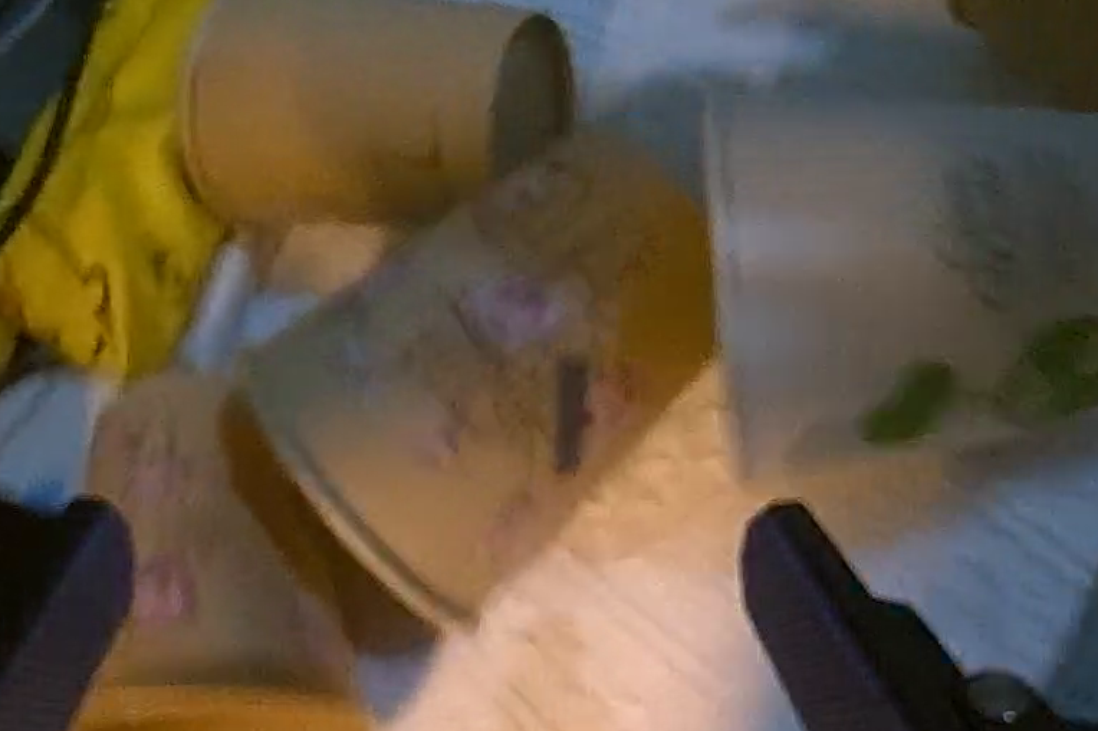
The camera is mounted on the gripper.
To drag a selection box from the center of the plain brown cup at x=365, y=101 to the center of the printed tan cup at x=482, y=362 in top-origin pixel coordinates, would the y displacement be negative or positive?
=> positive
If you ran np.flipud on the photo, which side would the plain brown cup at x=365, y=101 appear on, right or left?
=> left
